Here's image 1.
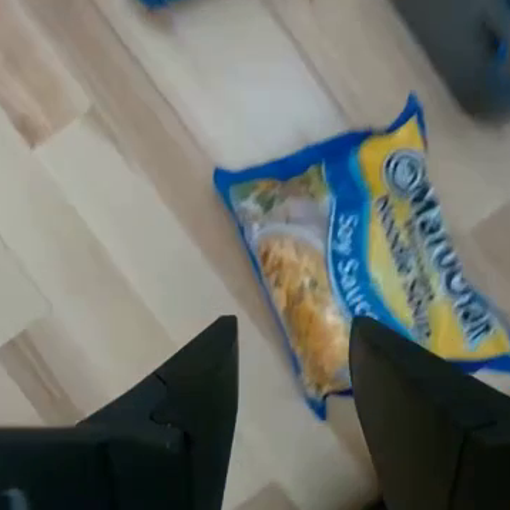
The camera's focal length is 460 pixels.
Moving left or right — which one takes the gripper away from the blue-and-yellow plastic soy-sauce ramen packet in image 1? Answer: left
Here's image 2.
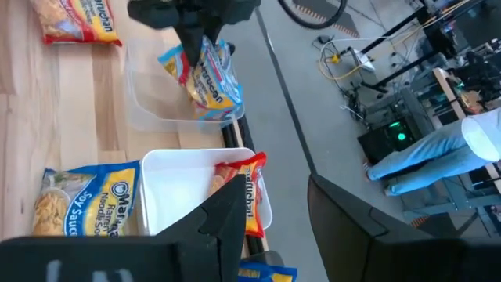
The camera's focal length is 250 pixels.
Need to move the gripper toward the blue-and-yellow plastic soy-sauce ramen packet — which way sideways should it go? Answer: left
